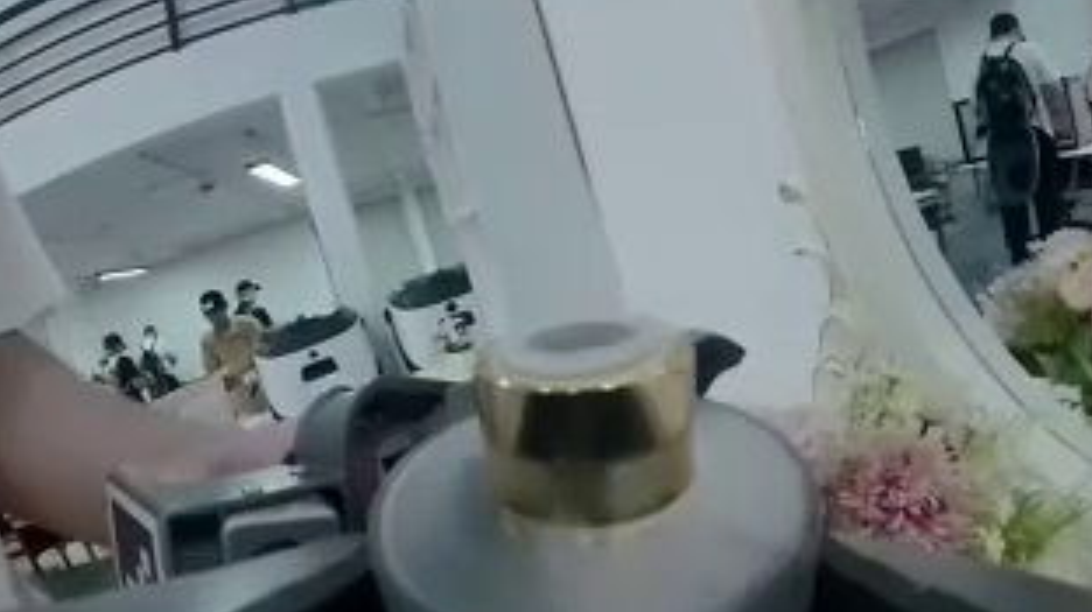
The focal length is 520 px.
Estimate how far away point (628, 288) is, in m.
1.07
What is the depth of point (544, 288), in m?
1.07
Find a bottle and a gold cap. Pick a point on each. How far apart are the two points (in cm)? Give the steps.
Bottle: pixel (593, 561), depth ≈ 6.2 cm
Gold cap: pixel (586, 403), depth ≈ 5.9 cm
Offset across the image ≈ 2.1 cm
Depth offset = 6.2 − 5.9 = 0.3 cm
Distance = √(offset across the image² + depth offset²) = √(2.1² + 0.3²) = 2.1 cm
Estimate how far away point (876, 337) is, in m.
0.38
